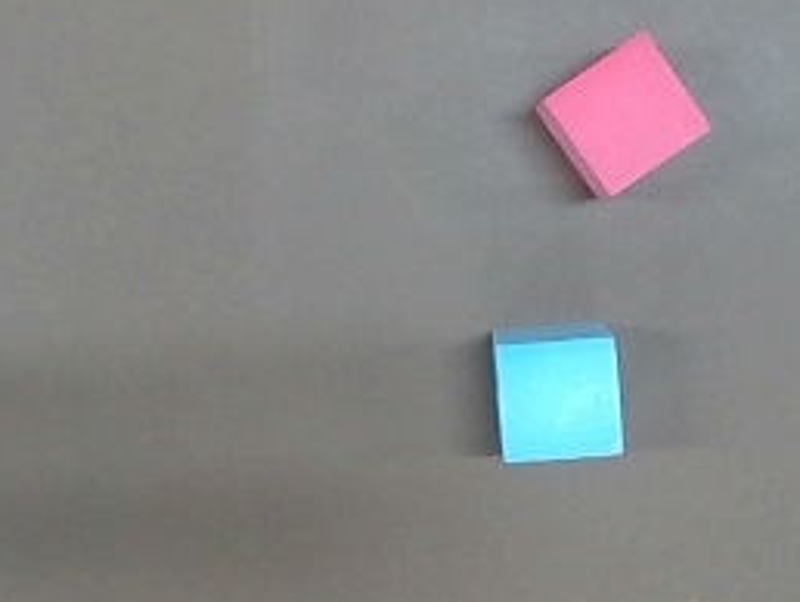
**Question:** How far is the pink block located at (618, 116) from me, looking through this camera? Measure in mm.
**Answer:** I'd estimate 585 millimeters.

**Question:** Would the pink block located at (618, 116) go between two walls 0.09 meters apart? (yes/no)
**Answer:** yes

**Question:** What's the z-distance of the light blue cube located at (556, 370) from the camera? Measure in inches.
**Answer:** It's roughly 23.4 inches from the lens.

